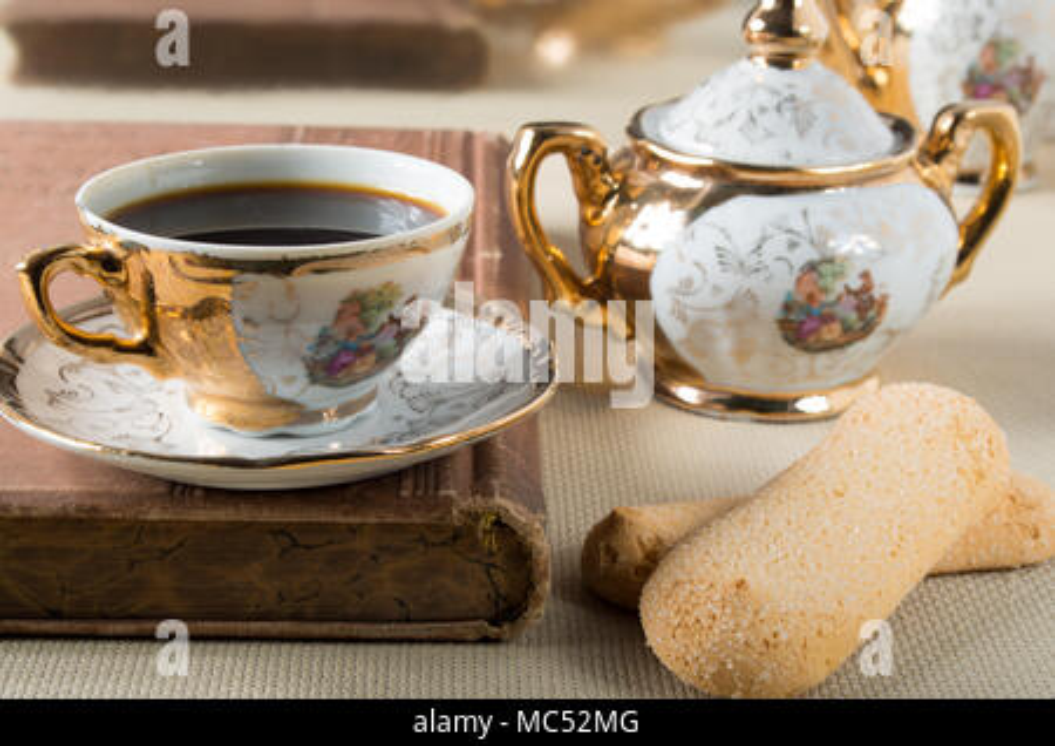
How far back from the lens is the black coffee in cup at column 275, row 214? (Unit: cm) 45.3 cm
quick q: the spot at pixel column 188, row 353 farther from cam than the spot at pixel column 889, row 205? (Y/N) N
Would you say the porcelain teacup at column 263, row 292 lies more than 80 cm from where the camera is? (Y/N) N
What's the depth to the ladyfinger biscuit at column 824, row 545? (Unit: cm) 41.4 cm
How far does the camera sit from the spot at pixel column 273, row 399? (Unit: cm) 43.4 cm
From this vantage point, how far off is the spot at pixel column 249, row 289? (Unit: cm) 41.0 cm
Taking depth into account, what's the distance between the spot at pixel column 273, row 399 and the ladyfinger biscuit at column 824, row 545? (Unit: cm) 11.2 cm
